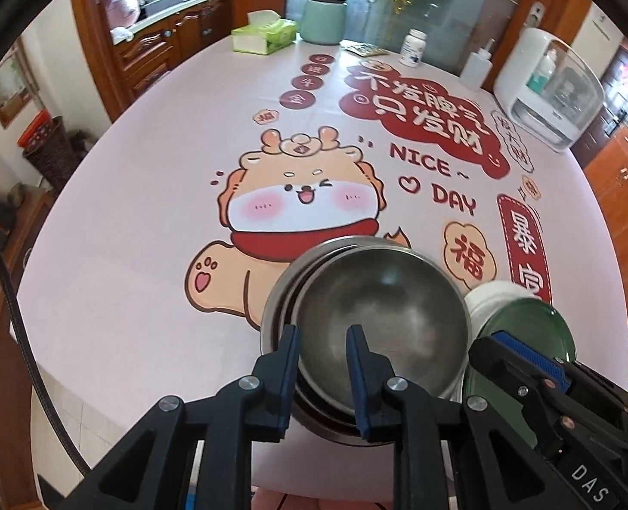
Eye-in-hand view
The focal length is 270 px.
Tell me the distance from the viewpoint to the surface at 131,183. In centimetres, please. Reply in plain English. 26.8 cm or so.
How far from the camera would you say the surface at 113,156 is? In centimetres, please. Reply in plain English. Roughly 28.7 cm.
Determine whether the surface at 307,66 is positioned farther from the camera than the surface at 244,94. yes
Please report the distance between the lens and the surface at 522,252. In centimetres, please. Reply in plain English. About 28.4 cm from the camera.
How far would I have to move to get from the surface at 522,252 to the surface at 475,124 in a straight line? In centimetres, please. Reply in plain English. I'd say 29.4 cm.
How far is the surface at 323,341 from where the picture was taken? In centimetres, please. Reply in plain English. The surface at 323,341 sits about 15.3 cm away.
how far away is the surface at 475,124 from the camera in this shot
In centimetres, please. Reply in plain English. I'd estimate 41.4 cm.
